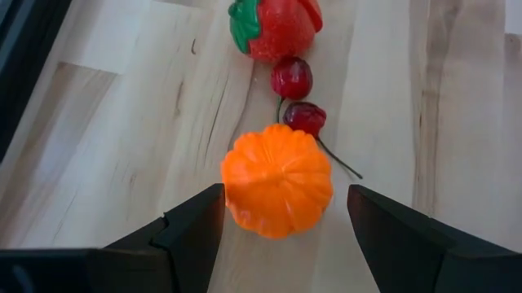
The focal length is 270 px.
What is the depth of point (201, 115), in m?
0.153
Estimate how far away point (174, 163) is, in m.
0.147
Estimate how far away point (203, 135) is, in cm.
15.0
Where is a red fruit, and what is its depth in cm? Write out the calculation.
Location: (292, 80)
Opposite edges: (291, 57), (291, 99)
Size in the image = 99 - 57 = 42 px
Physical size ~ 2.3 cm
Depth = focal length * physical size / size in the image = 270 * 2.3 / 42 = 14.8 cm
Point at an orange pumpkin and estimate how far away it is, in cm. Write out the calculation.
Location: (276, 169)
Opposite edges: (262, 132), (292, 233)
Size in the image = sqrt((292 - 262)**2 + (233 - 132)**2) = 105 px
Physical size ~ 4.5 cm
Depth = focal length * physical size / size in the image = 270 * 4.5 / 105 = 11.6 cm
